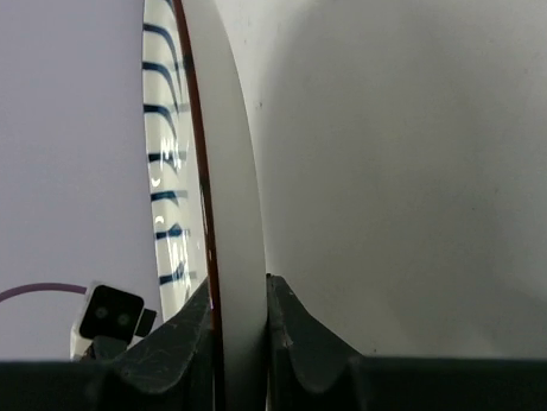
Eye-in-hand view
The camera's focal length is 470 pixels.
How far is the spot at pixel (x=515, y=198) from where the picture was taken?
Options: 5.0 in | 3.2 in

5.0 in

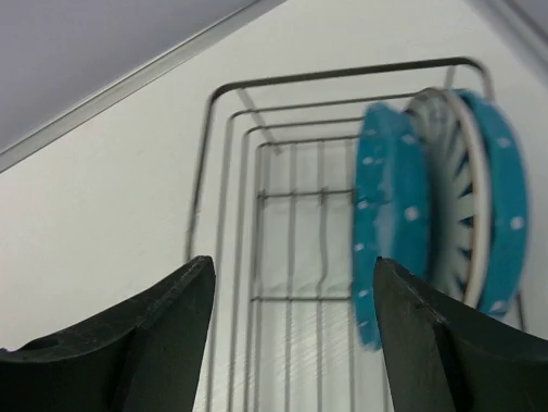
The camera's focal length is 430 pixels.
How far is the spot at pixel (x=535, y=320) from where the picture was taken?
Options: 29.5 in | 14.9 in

14.9 in

